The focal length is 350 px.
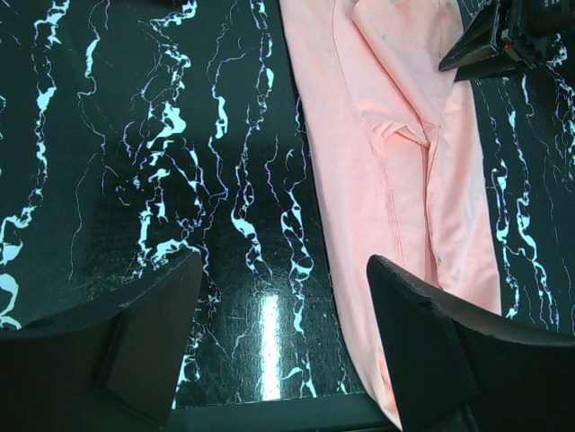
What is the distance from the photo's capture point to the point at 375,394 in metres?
0.360

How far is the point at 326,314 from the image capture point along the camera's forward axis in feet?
1.245

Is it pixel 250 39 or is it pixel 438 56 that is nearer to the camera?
pixel 250 39

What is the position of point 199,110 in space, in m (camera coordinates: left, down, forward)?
(0.100, -0.123, 0.393)

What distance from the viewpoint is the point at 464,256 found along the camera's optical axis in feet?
1.390

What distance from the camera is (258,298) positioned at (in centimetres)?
36.4

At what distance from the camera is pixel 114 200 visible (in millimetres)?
348

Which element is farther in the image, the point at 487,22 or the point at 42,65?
the point at 487,22

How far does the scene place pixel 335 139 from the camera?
42.5cm

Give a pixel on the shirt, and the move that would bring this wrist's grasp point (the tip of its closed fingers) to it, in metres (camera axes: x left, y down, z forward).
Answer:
(396, 162), offset (-0.138, -0.091, 0.292)

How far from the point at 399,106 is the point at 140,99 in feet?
1.042

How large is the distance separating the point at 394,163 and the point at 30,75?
41.4 centimetres

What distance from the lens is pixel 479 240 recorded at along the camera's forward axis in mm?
439

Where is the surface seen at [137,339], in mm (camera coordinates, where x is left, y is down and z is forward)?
(39, 31, 89)

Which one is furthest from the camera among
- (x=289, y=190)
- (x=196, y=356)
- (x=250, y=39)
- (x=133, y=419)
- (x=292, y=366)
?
(x=250, y=39)

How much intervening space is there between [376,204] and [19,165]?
1.238 feet

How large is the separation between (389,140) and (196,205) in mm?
253

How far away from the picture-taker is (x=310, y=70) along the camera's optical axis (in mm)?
437
